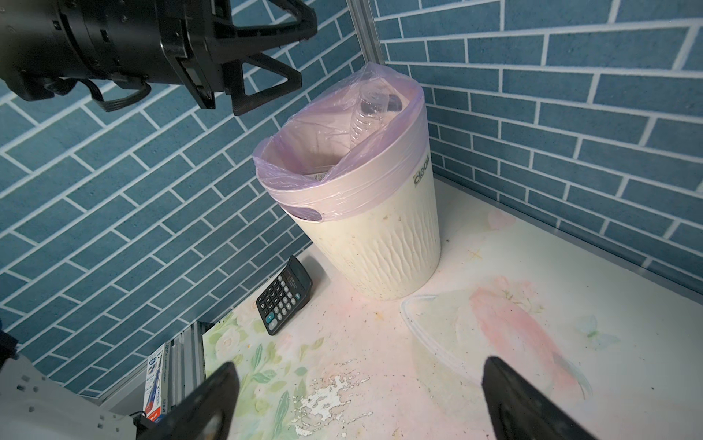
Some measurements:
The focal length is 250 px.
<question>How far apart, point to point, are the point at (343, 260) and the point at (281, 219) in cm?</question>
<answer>roughly 32.9 cm</answer>
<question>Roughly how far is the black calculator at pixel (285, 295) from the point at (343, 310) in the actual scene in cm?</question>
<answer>roughly 14.9 cm</answer>
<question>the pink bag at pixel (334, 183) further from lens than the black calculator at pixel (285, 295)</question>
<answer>no</answer>
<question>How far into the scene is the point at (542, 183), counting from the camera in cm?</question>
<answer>roughly 44.8 cm</answer>
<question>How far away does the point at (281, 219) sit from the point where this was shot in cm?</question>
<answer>roughly 66.4 cm</answer>
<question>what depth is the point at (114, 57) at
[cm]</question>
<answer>roughly 16.1 cm</answer>
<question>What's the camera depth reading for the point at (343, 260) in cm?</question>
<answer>roughly 40.0 cm</answer>
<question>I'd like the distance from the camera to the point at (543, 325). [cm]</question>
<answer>roughly 37.9 cm</answer>
